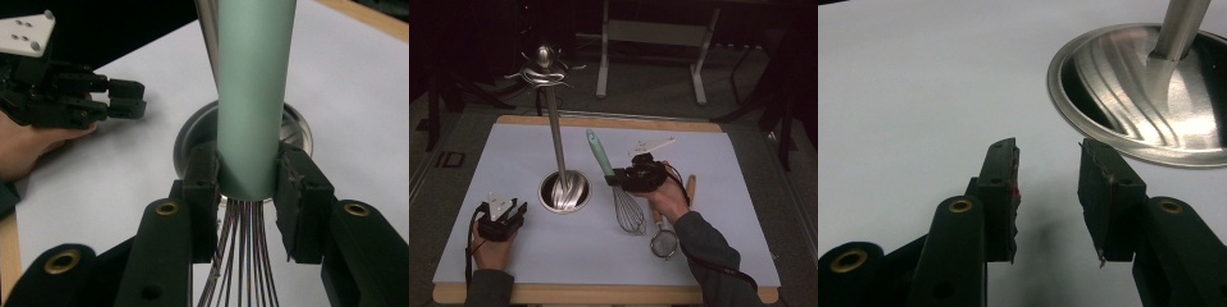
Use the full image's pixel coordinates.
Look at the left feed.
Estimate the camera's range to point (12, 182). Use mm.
337 millimetres
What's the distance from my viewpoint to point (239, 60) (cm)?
8.5 centimetres
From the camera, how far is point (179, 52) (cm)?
42.4 centimetres
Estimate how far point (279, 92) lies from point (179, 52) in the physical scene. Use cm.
36.5 centimetres
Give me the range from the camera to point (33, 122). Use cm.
28.1 centimetres
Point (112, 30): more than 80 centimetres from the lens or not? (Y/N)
Y
